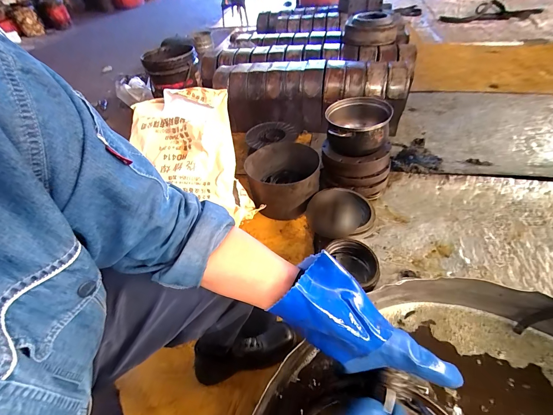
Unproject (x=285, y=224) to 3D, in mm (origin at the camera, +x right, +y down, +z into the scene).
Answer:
(32, 58, 948)

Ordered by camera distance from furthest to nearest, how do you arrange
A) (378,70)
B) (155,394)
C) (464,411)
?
(378,70) > (155,394) > (464,411)

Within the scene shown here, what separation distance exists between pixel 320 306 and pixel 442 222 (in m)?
0.812

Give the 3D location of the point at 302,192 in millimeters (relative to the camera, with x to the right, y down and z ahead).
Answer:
(83, -48, 903)

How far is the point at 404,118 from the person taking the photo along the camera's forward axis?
1.417 meters

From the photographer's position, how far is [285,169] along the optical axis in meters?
1.067

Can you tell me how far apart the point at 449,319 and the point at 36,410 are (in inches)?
20.07

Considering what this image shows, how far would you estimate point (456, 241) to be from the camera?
889 millimetres

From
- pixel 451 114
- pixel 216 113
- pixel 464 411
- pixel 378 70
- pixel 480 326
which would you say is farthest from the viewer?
pixel 451 114

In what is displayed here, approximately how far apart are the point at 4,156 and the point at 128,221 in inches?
4.00

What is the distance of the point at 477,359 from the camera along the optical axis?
1.333 feet

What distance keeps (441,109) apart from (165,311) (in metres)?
1.685

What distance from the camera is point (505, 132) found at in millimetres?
1374

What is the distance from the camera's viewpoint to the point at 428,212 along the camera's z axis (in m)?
0.963

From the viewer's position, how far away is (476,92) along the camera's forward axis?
165.5 cm

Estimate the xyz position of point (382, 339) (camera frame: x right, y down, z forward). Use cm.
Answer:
(11.3, 14.1, 29.9)

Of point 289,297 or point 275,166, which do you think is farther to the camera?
point 275,166

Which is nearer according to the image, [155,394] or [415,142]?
[155,394]

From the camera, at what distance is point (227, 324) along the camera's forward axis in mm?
440

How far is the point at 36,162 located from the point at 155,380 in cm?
69.2

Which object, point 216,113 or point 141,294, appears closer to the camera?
point 141,294

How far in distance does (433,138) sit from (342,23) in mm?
1266

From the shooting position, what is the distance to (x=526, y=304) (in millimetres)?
400
